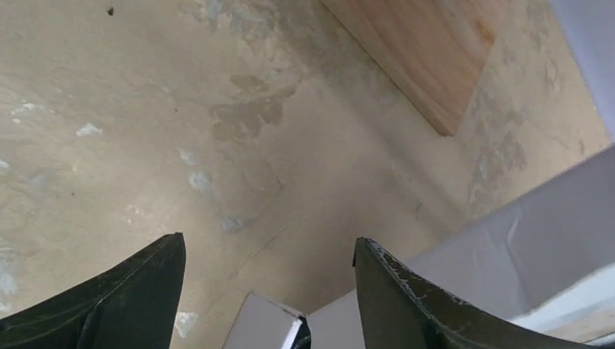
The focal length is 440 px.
depth check: pixel <205, 109> vs pixel <362, 149>, which is farther
pixel <362, 149>

Which is the closer of the two, pixel <469, 123> or pixel <403, 286>?
pixel <403, 286>

Which is closer to where the photo was taken from, pixel <75, 165> or pixel <552, 30>?
pixel <75, 165>

Compute the depth of pixel <576, 187> in camera coordinates.
17.7 centimetres

I'd like to know the distance between pixel <75, 165> and pixel <205, 109>.
8.5 centimetres

